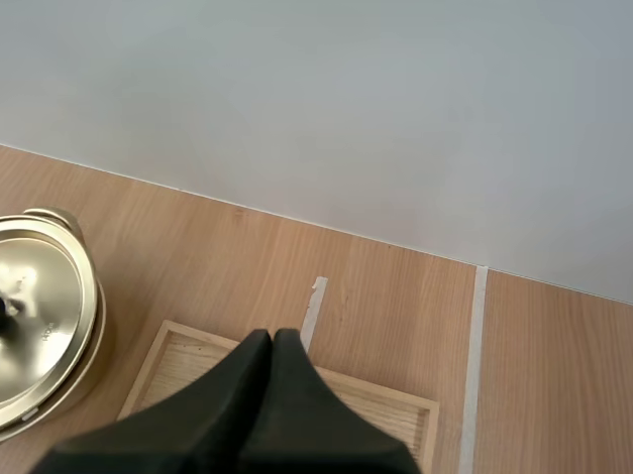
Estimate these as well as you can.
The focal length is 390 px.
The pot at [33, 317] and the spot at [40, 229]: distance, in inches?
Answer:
2.9 inches
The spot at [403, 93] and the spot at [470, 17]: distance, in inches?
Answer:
2.4 inches
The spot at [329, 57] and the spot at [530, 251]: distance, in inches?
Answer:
10.5 inches
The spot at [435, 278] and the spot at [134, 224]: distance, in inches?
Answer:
13.2 inches
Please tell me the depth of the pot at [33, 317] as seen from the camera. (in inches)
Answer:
12.3 inches
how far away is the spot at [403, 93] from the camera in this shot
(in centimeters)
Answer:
25.3 centimeters
